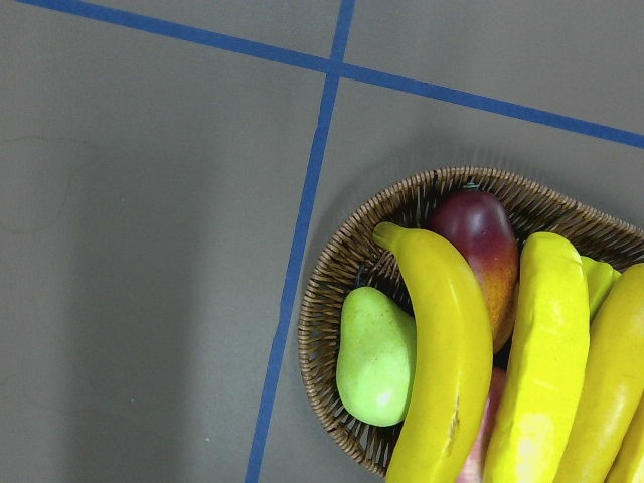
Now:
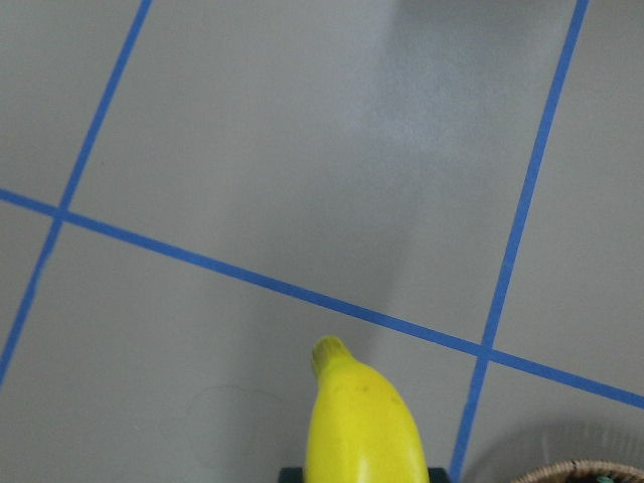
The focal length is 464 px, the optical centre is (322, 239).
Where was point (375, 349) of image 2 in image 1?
[205, 75]
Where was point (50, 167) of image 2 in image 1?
out of view
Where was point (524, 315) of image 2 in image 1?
[377, 19]
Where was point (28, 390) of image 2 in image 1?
out of view
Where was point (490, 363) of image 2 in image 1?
[341, 80]
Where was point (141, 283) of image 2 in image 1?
out of view
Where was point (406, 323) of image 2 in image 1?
[238, 39]
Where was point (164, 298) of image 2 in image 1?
out of view
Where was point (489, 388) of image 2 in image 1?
[341, 109]
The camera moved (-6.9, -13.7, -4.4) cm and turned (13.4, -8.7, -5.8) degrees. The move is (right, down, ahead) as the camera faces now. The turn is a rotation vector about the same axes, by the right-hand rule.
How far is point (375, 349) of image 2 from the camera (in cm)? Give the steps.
Same point in image 1: (205, 75)
Lens distortion: small
With the camera's turn undone = (205, 75) rotated by (-13.4, 8.7, 5.8) degrees = (293, 185)
Parallax in y = 185 - 349 = -164 px
Pixels from centre = 185 - 239 = -54 px
Depth = (focal length · move down - pixels from centre · move ahead) / parallax = (464 · (-13.7) - (-54) · (-4.4)) / (-164) = (-6356.8 - 237.6) / (-164) = -6594.4 / (-164) = 40.2 cm
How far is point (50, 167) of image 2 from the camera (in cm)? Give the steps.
Same point in image 1: out of view, so can't triangulate
Estimated depth ≈ 43.8 cm
